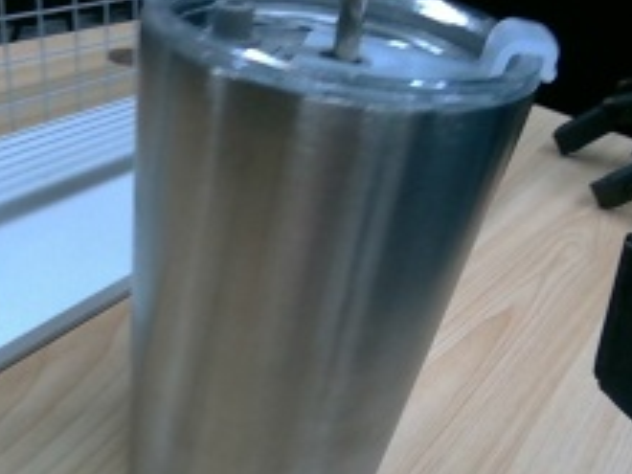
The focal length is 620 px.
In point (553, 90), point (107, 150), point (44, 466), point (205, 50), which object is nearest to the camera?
point (205, 50)

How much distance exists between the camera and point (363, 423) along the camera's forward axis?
0.541 feet

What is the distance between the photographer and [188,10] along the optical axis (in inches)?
5.94

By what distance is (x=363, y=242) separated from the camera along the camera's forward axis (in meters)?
0.130

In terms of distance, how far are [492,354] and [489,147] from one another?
8.02 inches

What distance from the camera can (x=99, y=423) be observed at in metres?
0.227

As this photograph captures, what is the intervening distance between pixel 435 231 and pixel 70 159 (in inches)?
11.53

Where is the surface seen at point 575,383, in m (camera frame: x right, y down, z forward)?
(0.122, 0.070, 0.307)

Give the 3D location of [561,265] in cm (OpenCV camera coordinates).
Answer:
(14.8, 1.8, 39.8)

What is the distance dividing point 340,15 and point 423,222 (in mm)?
53

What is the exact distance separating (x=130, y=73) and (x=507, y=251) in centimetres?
34.0

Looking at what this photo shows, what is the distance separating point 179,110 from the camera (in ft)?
0.408

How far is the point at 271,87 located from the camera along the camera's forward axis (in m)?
0.113

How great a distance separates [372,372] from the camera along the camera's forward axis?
0.502ft

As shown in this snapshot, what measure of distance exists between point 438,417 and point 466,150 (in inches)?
6.79

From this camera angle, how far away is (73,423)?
225mm

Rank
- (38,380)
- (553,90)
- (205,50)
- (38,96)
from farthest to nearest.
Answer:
(553,90), (38,96), (38,380), (205,50)

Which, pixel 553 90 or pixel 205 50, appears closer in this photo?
pixel 205 50

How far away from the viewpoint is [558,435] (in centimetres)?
27.6

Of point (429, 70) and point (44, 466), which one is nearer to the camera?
point (429, 70)

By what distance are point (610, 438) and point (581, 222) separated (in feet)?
0.673

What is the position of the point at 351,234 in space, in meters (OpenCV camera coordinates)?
(0.007, 0.000, 0.128)

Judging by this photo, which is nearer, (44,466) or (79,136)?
(44,466)
